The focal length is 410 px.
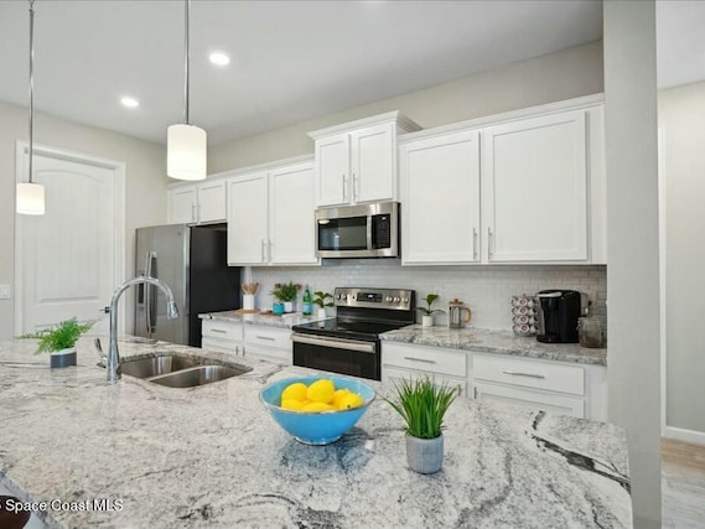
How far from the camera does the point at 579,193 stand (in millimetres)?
2197

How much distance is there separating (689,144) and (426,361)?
257 centimetres

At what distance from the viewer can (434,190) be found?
2705 millimetres

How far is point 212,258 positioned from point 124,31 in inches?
77.5

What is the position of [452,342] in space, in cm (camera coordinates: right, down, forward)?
(58, 45, 237)

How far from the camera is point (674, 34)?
8.05 feet

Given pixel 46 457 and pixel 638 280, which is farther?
pixel 638 280

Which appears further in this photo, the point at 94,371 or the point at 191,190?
the point at 191,190

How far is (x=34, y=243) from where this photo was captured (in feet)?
11.6

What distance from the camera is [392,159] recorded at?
282 centimetres

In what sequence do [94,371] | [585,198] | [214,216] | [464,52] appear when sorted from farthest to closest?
[214,216]
[464,52]
[585,198]
[94,371]

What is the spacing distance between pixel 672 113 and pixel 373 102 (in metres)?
2.26

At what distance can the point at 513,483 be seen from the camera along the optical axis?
783mm

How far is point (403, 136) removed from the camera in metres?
2.83

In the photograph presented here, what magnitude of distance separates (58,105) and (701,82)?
5007 mm

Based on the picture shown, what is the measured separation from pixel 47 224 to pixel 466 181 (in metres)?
3.58

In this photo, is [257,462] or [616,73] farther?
[616,73]

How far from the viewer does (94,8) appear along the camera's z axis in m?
2.16

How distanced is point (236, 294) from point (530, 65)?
319 centimetres

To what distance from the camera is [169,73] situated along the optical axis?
289 centimetres

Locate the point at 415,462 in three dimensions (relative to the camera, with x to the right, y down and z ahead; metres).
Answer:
(0.13, 0.40, 0.82)

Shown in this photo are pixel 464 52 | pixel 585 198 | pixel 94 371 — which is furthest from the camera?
pixel 464 52

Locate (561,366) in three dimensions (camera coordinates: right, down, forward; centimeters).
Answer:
(105, 51, 206)
